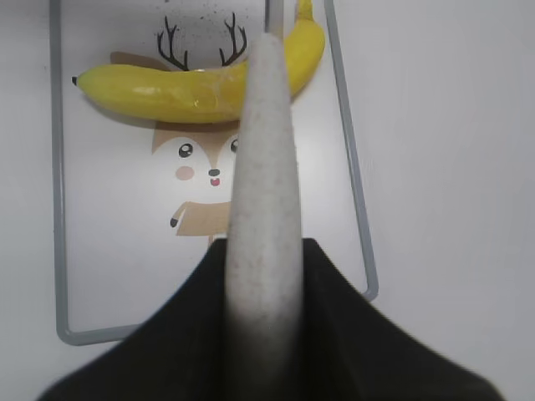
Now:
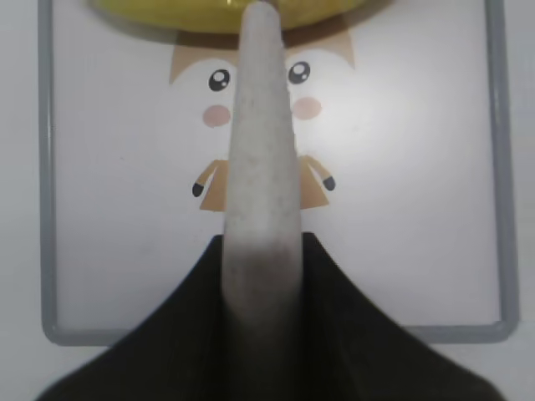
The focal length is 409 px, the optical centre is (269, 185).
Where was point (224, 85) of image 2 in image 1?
[189, 153]
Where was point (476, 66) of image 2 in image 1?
[338, 141]
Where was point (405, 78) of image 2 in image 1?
[300, 148]
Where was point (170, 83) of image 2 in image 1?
[152, 152]
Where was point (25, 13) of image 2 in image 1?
[37, 105]
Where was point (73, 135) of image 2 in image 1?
[80, 190]
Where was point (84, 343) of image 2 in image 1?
[92, 339]
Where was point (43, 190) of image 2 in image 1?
[54, 230]
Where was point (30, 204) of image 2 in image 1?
[43, 242]
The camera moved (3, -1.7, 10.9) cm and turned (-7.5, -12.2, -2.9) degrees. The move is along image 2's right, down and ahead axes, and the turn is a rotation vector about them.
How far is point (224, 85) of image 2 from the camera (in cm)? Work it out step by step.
Same point in image 1: (189, 153)
Lens distortion: small
Corrected for the turn = (189, 153) rotated by (7.5, 12.2, 2.9) degrees = (280, 97)
Parallax in x = 280 − 224 = 56 px
Pixels from centre = 280 − 269 = 11 px
Depth = (focal length × move right − pixels from centre × move ahead) ÷ parallax = (409 × 3 − 11 × 10.9) ÷ 56 = (1227 − 119.9) ÷ 56 = 1107.1 ÷ 56 = 19.8 cm
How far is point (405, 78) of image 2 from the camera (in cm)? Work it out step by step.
Same point in image 1: (300, 148)
Lens distortion: small
Corrected for the turn = (300, 148) rotated by (7.5, 12.2, 2.9) degrees = (396, 94)
Parallax in y = 94 − 78 = 16 px
Pixels from centre = 94 − 185 = -91 px
Depth = (focal length × move down − pixels from centre × move ahead) ÷ parallax = (409 × (-1.7) − (-91) × 10.9) ÷ 16 = (-695.3 − (-991.9)) ÷ 16 = 296.6 ÷ 16 = 18.5 cm
